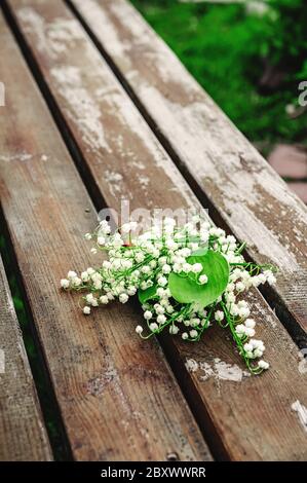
The distance from the camera to the green leaf located at (197, 290) is 0.819 m.
The green leaf located at (197, 290) has a width of 0.056 m.
The actual distance between the bouquet of lily of the valley located at (178, 281) and the green leaf located at (197, 290) is close to 0.019 m.
